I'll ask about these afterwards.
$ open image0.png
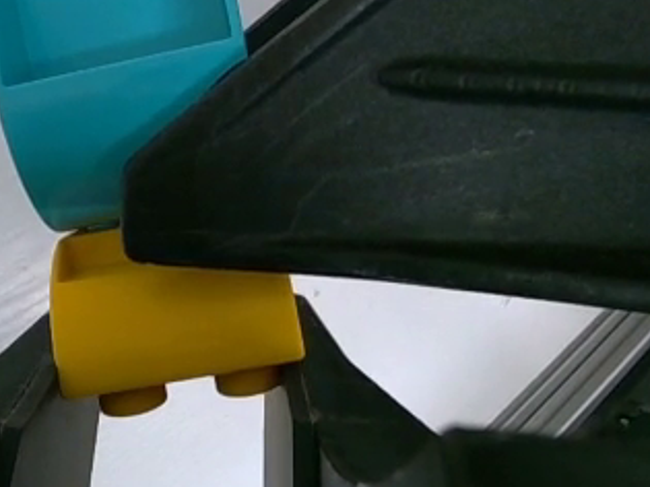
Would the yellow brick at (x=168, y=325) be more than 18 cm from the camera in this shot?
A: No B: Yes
A
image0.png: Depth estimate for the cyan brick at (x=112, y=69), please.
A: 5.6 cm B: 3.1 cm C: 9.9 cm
C
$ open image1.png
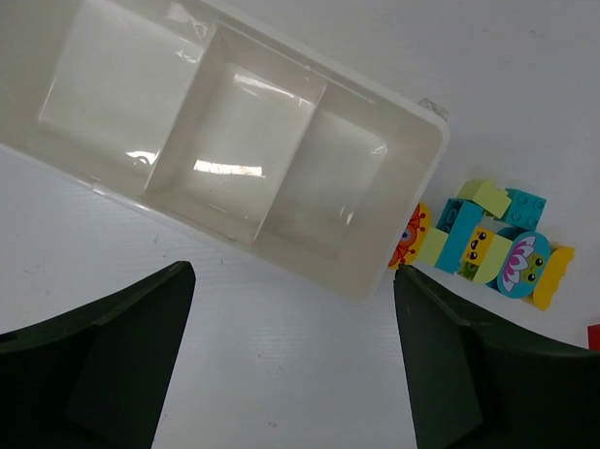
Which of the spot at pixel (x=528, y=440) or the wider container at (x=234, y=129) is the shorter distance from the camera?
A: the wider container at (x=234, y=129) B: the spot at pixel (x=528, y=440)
B
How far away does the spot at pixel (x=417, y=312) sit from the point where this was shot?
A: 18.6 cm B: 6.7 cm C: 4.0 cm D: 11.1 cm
D
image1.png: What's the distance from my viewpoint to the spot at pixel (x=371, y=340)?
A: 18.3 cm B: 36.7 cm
B
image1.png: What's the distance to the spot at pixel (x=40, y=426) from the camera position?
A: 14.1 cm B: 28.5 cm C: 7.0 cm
C
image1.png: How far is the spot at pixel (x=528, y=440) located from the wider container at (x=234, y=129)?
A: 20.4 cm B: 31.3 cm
B
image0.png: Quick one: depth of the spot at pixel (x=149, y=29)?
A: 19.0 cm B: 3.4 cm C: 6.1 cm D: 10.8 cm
D
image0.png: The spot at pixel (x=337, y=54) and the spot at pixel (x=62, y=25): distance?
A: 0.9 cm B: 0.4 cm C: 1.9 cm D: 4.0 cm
D
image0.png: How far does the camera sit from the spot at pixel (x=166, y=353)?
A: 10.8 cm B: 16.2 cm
A
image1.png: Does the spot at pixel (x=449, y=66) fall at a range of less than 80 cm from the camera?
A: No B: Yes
B
